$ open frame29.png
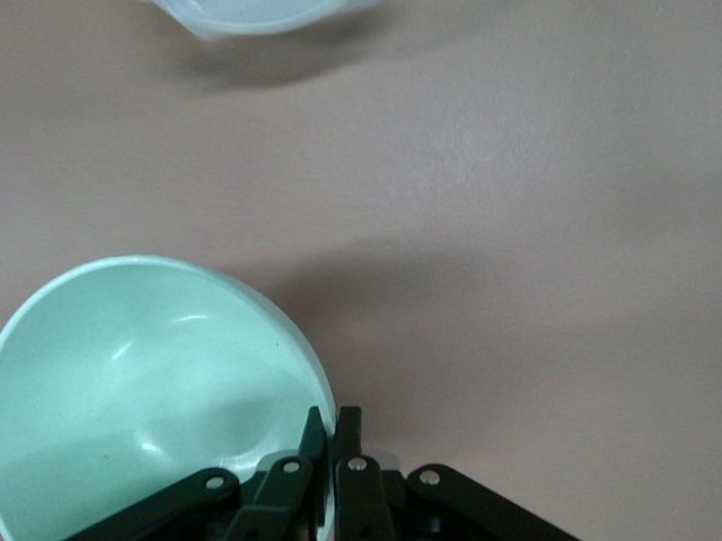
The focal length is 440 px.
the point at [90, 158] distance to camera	9.3 in
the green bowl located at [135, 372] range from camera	7.3 in
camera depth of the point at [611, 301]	9.1 in
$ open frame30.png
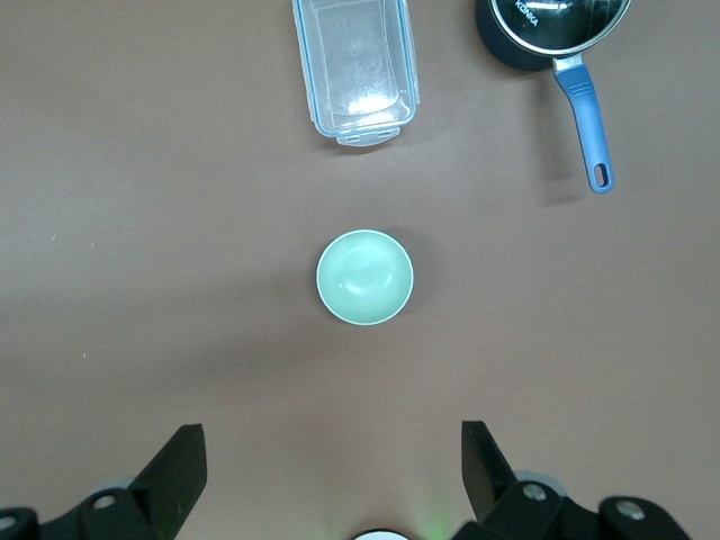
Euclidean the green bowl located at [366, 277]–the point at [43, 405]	22.2 in
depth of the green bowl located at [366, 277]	25.2 in
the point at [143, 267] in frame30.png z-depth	25.8 in
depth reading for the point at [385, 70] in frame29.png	8.8 in
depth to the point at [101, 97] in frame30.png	24.2 in
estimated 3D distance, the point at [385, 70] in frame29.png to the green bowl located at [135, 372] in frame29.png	7.3 in
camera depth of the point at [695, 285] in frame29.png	9.0 in
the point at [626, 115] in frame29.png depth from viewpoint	8.6 in
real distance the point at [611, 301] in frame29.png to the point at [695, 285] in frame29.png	1.7 in
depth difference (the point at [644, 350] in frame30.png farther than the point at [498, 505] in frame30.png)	21.9 in
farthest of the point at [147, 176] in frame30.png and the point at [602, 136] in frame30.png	The point at [147, 176] in frame30.png
